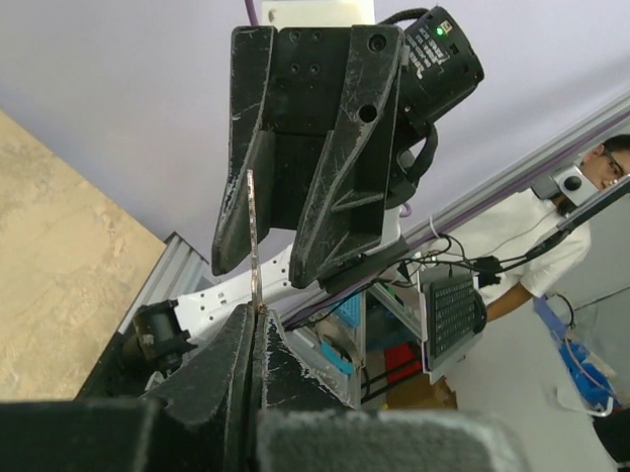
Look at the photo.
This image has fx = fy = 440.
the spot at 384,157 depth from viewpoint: 20.7cm
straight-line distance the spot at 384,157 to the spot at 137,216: 77.1cm
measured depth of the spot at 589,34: 62.9cm
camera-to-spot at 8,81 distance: 72.5cm
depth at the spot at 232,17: 66.2cm
